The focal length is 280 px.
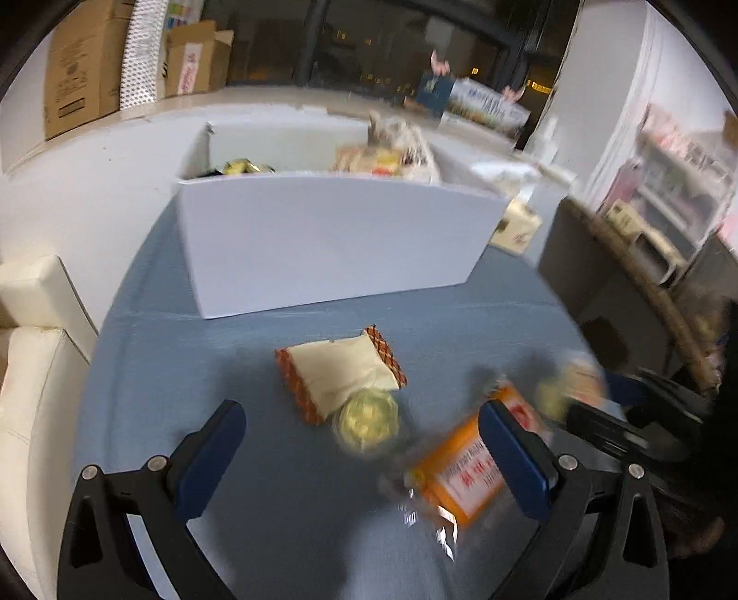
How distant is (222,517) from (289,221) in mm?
192

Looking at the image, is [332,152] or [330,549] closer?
[330,549]

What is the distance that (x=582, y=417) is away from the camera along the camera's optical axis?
0.105 metres

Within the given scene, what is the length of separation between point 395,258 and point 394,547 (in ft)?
0.734

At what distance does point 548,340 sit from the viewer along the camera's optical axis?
0.299 meters

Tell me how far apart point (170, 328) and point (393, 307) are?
202 millimetres

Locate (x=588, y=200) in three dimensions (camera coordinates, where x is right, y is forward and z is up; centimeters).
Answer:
(64.3, 56.5, 34.0)

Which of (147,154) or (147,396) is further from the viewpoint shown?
(147,154)

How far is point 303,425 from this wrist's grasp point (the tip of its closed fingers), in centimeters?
7.0

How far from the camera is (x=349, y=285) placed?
0.814 feet

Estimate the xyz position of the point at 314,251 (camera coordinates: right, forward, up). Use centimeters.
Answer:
(-3.6, 20.3, 5.0)

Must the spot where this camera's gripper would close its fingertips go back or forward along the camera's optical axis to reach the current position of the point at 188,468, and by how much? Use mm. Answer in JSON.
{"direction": "back", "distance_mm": 68}

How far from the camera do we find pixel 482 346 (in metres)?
0.264

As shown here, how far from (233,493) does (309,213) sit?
184 millimetres

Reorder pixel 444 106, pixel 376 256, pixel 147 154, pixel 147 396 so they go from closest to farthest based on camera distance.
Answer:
pixel 147 396 < pixel 376 256 < pixel 147 154 < pixel 444 106

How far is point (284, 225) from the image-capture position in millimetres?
175

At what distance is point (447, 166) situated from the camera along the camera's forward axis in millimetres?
306

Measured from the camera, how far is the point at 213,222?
5.94 inches

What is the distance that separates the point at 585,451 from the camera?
0.661ft

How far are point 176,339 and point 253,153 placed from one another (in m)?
0.243

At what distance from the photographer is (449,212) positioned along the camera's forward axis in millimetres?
222

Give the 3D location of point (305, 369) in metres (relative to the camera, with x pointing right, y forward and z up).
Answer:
(-0.040, 0.189, -0.034)

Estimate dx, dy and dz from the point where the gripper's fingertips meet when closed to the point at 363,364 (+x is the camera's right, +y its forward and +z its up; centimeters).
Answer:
(0.0, 6.7, 0.3)

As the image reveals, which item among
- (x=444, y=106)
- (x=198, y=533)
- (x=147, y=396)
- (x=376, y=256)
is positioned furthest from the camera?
(x=444, y=106)

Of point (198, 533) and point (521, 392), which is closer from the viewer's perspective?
point (198, 533)

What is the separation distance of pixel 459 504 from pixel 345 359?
0.420ft

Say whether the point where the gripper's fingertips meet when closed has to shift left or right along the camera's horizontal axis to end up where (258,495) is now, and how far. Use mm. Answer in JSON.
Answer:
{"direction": "left", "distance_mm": 63}
